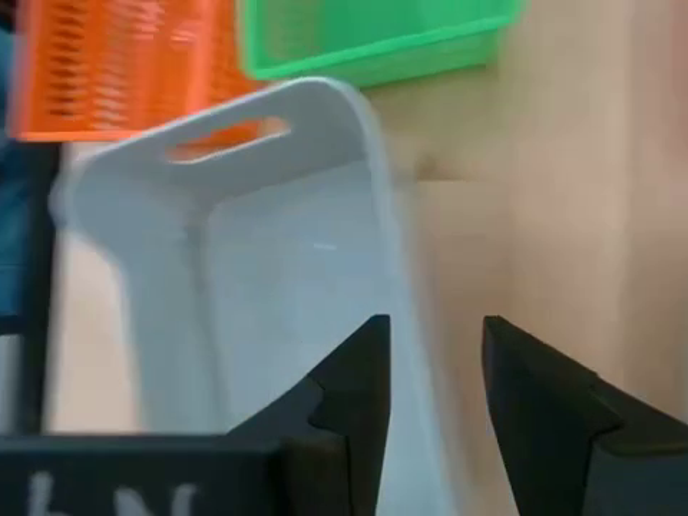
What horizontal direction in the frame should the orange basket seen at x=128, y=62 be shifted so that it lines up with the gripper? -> right
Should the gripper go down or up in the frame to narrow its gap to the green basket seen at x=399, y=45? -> up
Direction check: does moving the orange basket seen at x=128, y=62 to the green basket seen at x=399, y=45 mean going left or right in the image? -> right
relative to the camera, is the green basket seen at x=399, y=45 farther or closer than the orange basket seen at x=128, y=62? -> closer
